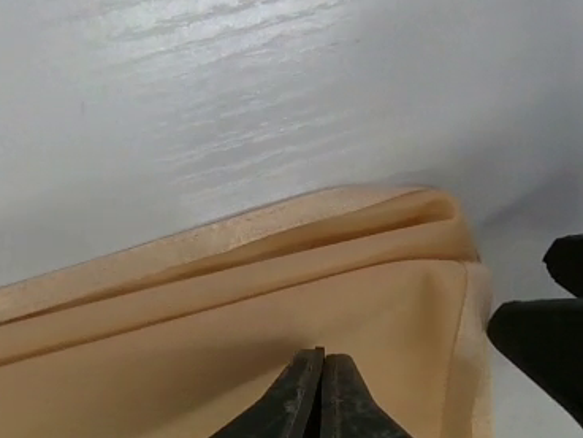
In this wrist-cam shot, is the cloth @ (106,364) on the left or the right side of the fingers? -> left
